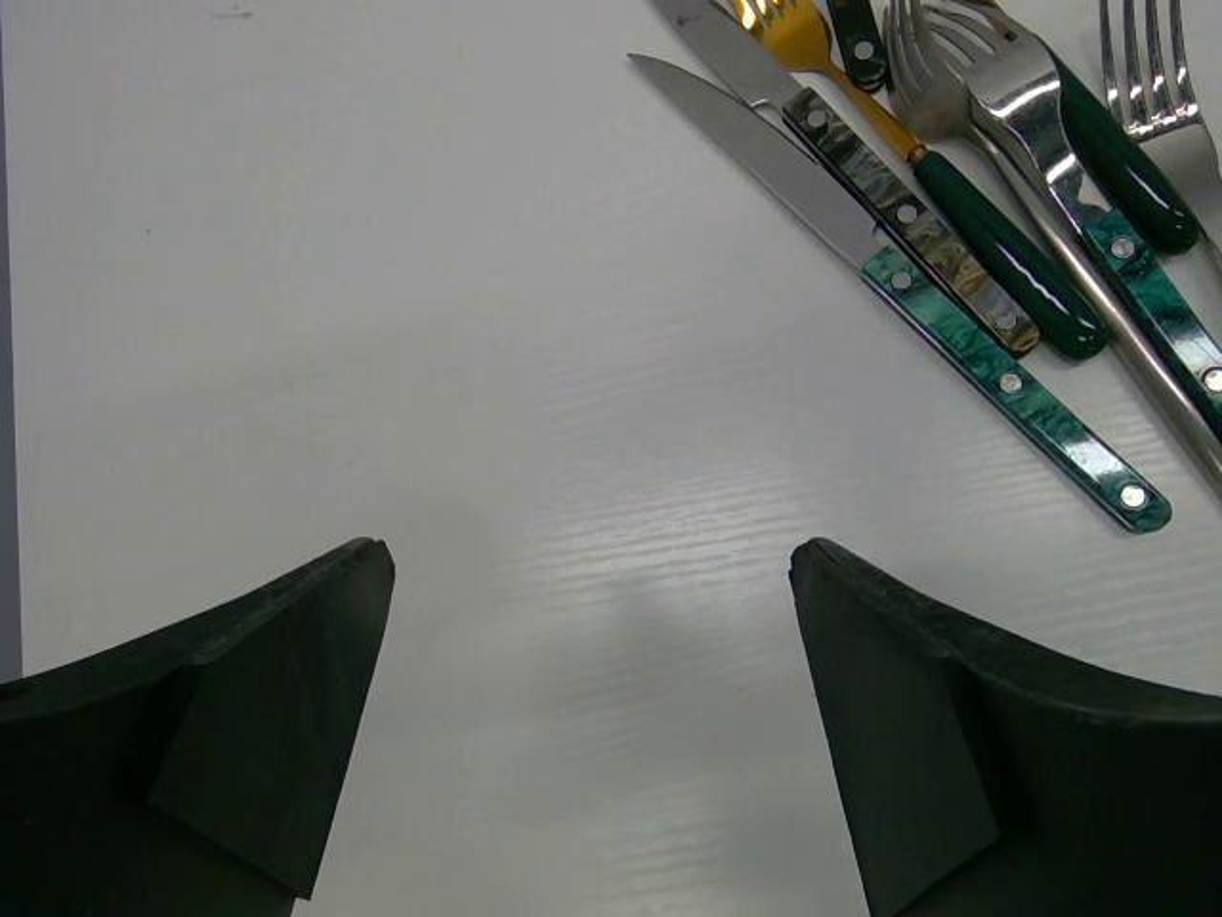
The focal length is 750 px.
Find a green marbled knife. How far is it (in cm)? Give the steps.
Position in the image: (816, 199)
Edges: (672, 65), (1161, 526)
Apparent span = sqrt((1161 - 672)^2 + (526 - 65)^2) = 672 px
Actual span: about 21.9 cm
Distance from the camera = focal length * actual span / apparent span = 750 * 21.9 / 672 = 24.4 cm
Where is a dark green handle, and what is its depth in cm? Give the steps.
Position in the image: (1016, 262)
Edges: (927, 153), (1094, 355)
Apparent span = sqrt((1094 - 927)^2 + (355 - 153)^2) = 262 px
Actual span: about 8.1 cm
Distance from the camera = focal length * actual span / apparent span = 750 * 8.1 / 262 = 23.2 cm
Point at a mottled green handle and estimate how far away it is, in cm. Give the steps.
Position in the image: (1016, 392)
Edges: (872, 260), (1160, 528)
Apparent span = sqrt((1160 - 872)^2 + (528 - 260)^2) = 393 px
Actual span: about 11.4 cm
Distance from the camera = focal length * actual span / apparent span = 750 * 11.4 / 393 = 21.8 cm
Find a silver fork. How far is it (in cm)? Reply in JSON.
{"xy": [1165, 119], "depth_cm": 22.4}
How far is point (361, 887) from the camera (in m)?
0.254
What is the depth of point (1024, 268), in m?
0.225
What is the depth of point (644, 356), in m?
0.258
